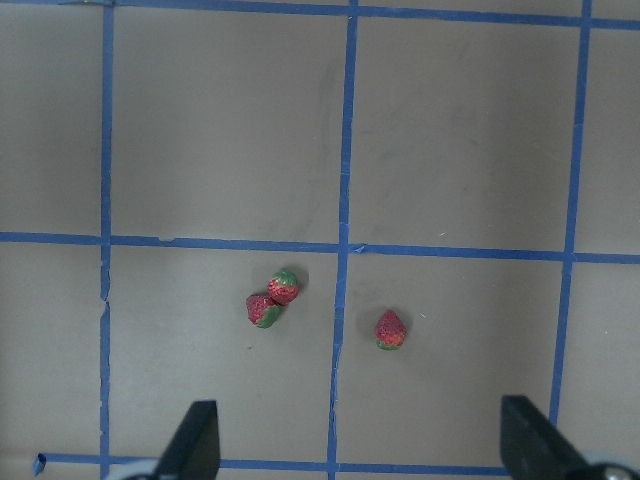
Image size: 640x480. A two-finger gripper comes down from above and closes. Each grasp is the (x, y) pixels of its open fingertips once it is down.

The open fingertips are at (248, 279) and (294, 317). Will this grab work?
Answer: Yes

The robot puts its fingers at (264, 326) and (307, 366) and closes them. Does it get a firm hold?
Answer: No

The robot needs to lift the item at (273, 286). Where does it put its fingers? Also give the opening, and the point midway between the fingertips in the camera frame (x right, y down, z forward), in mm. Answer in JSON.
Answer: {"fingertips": [[257, 279], [292, 314]], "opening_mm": 51, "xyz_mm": [-48, 57, 476]}

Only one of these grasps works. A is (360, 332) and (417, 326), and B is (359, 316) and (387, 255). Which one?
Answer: A

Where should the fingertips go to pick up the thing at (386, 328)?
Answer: [[365, 342], [410, 316]]

